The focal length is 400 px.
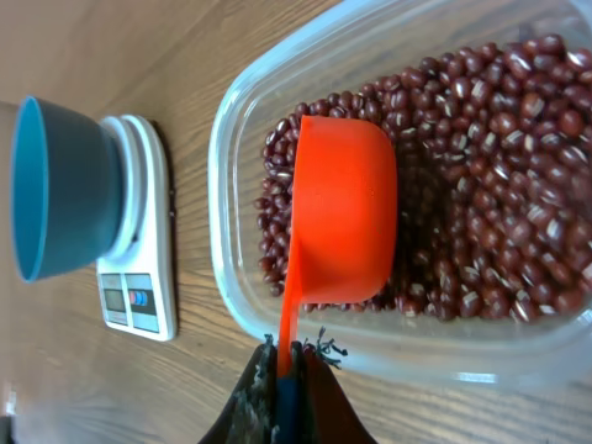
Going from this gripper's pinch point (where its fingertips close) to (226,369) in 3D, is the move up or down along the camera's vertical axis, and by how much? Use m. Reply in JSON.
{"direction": "down", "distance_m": 0.078}

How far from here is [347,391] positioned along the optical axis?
0.723 ft

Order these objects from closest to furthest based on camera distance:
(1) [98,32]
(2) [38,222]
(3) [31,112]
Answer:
(3) [31,112], (2) [38,222], (1) [98,32]

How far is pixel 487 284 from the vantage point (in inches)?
4.85

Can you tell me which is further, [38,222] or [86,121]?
[38,222]

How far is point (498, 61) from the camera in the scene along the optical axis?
0.427 feet

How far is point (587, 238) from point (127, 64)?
49.2 cm

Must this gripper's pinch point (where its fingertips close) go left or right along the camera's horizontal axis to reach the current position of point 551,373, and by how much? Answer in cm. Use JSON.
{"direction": "right", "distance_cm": 5.6}

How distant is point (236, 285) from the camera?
0.18 m

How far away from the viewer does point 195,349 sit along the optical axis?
1.120 ft

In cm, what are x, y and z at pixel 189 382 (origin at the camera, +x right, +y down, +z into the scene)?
(-9.2, 14.0, 34.8)

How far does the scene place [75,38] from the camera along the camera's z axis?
630 millimetres

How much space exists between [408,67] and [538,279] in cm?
8.6

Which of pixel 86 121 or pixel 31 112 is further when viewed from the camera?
pixel 31 112

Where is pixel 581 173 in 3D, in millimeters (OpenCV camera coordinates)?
(80, -14, 110)

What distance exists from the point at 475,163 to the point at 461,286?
0.04m

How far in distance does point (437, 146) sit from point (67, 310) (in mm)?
665

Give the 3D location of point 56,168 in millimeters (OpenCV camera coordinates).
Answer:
(-182, -41, 304)

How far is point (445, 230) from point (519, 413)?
0.08 m

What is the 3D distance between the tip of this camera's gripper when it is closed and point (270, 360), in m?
0.01

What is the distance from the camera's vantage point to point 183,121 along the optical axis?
36.3 centimetres

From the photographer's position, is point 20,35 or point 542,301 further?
point 20,35

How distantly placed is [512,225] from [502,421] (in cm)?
9.2

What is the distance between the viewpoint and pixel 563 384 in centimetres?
14.6

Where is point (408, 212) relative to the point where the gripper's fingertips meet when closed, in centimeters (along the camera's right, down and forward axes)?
(4.1, -3.8, 5.3)

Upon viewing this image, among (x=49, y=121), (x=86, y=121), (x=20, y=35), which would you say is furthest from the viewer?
(x=20, y=35)

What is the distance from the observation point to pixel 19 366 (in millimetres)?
935
